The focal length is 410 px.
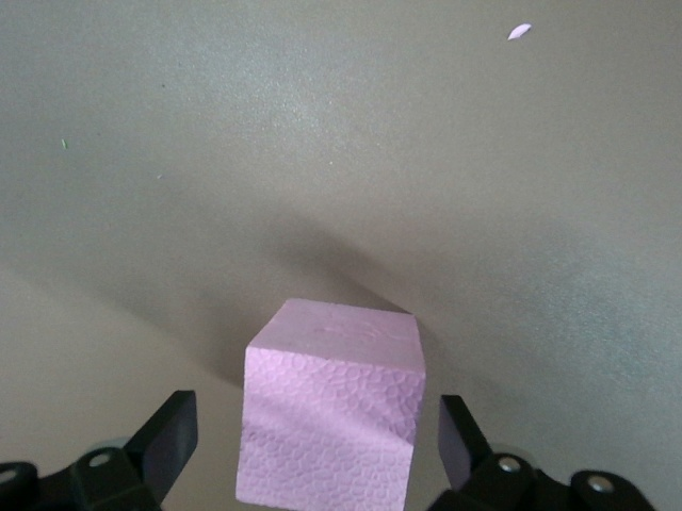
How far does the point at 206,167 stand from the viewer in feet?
0.620

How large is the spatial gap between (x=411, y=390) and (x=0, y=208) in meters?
0.213

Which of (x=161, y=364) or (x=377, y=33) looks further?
(x=161, y=364)

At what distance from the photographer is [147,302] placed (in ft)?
0.669

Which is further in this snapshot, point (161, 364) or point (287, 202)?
point (161, 364)

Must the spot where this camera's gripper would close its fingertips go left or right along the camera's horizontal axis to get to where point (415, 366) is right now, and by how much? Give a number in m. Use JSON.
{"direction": "right", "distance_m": 0.034}

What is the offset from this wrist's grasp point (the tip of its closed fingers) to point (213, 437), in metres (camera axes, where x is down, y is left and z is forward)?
(0.030, 0.058, 0.050)

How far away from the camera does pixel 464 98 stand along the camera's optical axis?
0.571 feet

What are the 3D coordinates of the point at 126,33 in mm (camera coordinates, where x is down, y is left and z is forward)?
(-100, 97, 181)

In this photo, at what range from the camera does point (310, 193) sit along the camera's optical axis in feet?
0.614

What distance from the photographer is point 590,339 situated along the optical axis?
18.8 centimetres

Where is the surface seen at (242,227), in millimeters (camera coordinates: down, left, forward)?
(-15, 48, 193)

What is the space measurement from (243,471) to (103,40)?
191 mm

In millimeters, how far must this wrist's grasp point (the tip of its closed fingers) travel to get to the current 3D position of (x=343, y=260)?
69

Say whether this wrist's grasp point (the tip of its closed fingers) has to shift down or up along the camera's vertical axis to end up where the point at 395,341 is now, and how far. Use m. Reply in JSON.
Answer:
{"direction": "up", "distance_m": 0.031}

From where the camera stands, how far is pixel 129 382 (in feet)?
0.699

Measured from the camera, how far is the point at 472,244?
0.185 m

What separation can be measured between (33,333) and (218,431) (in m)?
0.109

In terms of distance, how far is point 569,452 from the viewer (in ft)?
0.654

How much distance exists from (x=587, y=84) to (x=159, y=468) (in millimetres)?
211

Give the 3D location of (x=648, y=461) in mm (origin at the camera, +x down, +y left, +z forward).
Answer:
(97, -146, 197)

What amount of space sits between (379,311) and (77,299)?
5.99 inches

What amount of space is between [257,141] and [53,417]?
0.186 m

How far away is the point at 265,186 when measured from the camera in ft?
0.617
